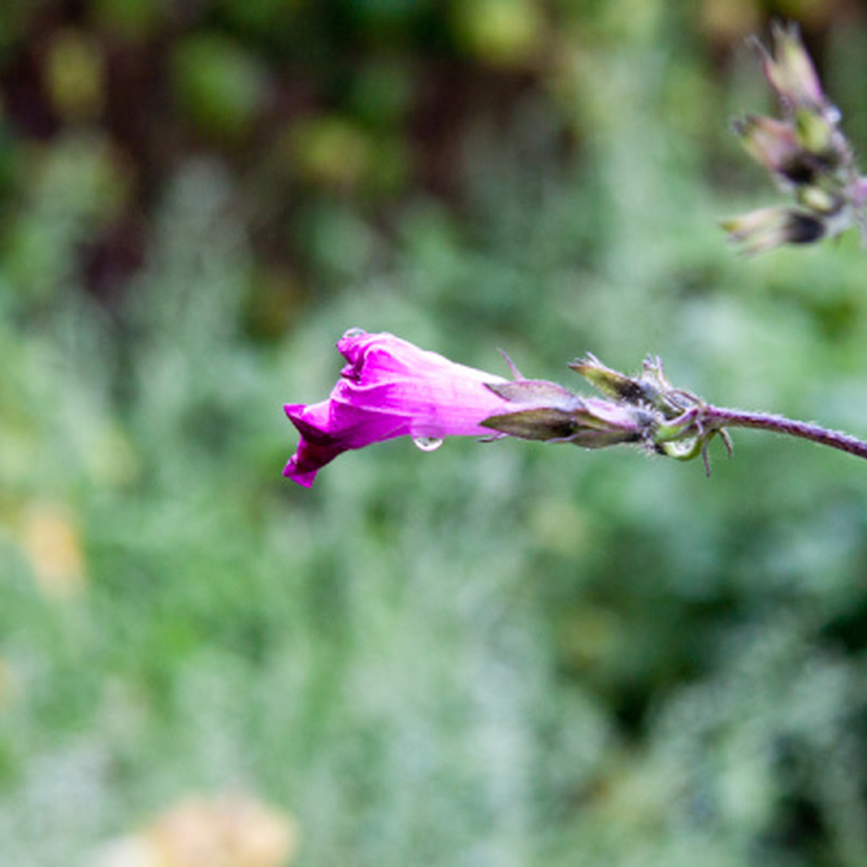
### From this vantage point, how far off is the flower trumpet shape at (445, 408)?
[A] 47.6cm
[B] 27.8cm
[B] 27.8cm

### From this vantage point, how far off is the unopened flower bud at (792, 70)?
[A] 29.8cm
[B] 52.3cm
[A] 29.8cm

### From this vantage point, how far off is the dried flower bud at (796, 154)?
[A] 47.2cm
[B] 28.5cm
[B] 28.5cm

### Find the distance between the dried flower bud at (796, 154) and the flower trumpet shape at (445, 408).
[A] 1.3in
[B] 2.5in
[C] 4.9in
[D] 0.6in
[B] 2.5in

